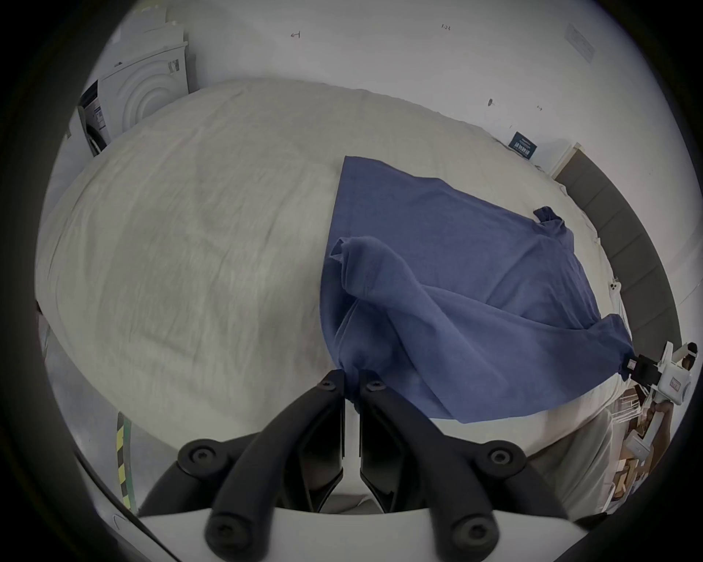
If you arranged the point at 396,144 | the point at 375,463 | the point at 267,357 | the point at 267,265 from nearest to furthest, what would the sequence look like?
the point at 375,463
the point at 267,357
the point at 267,265
the point at 396,144

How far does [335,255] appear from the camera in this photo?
7.31 inches

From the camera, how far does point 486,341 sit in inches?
6.78

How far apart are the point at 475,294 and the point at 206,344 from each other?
256mm

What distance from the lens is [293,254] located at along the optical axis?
18.4cm

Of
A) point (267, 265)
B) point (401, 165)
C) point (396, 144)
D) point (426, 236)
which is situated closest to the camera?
point (267, 265)

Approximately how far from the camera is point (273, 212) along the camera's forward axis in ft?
0.665

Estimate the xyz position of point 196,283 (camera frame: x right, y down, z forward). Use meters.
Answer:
(-0.140, 0.001, 0.152)

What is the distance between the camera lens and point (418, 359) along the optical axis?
150 mm

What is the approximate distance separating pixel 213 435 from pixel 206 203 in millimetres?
235

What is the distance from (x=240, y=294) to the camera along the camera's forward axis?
0.157 m

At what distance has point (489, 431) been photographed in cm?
13.7

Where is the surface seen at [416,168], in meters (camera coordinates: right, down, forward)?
(0.106, -0.188, 0.301)

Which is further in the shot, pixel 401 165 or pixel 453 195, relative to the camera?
pixel 401 165

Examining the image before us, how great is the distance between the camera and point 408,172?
0.944 feet

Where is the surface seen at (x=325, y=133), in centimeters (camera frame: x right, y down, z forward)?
(-4.8, -26.3, 30.6)

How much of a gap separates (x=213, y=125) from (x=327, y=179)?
330 millimetres

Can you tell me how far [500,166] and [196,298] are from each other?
0.739 meters

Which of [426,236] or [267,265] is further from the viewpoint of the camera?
[426,236]

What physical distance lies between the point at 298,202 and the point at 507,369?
286mm

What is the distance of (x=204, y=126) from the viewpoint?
28.6 centimetres

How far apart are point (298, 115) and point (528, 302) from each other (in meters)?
0.528
